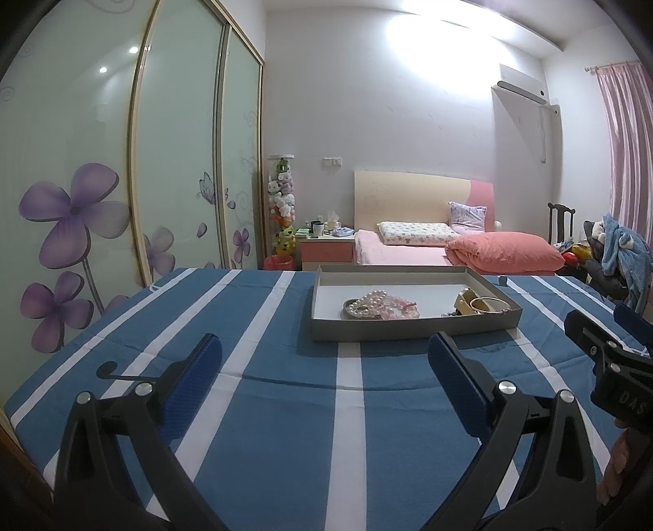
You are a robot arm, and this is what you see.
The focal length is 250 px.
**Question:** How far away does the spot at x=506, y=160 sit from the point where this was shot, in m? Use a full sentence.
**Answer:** Relative to the camera, the spot at x=506, y=160 sits at a depth of 2.01 meters.

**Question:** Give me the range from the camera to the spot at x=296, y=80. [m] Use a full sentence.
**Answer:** The distance between the camera and the spot at x=296, y=80 comes out to 1.94 meters.

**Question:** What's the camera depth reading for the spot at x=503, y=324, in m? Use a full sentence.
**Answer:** In camera coordinates, the spot at x=503, y=324 has a depth of 0.30 meters.

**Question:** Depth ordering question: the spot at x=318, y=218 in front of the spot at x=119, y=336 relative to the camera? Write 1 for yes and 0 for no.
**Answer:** 0

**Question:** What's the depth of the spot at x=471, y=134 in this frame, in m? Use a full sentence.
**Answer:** Measured from the camera, the spot at x=471, y=134 is 1.98 meters away.

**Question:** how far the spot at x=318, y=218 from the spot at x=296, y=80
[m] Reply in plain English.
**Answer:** Straight-line distance, the spot at x=318, y=218 to the spot at x=296, y=80: 1.43 meters.

